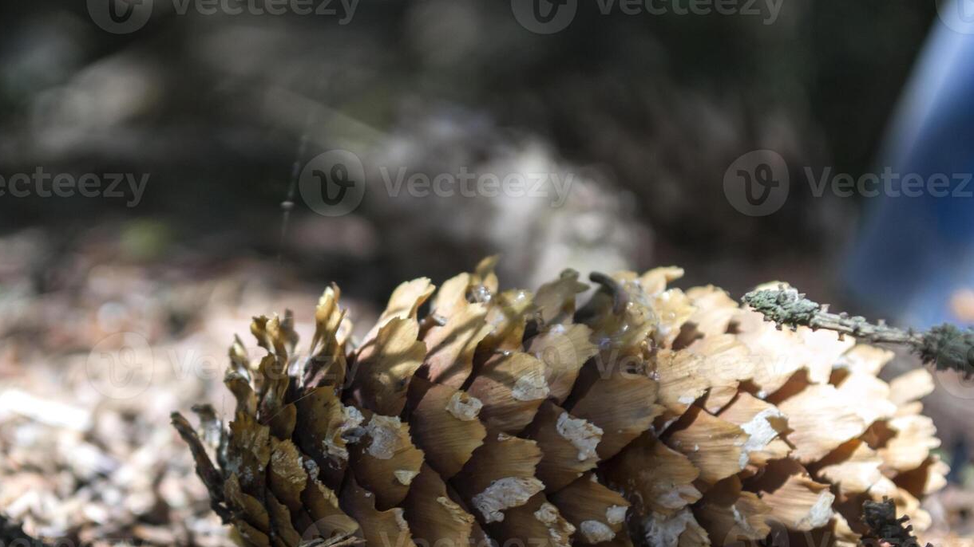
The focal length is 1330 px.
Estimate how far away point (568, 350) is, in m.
0.186
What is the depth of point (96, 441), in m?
0.258
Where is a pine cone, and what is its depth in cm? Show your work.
Pixel: (564, 454)
Opposite edges: (199, 461), (927, 454)
Span in pixels = √((927 - 199)² + (461 - 454)²) = 728 px
Real span ≈ 10.2 cm
Depth = focal length · real span / span in pixels = 1330 · 10.2 / 728 = 18.6 cm
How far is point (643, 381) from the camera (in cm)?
18.4
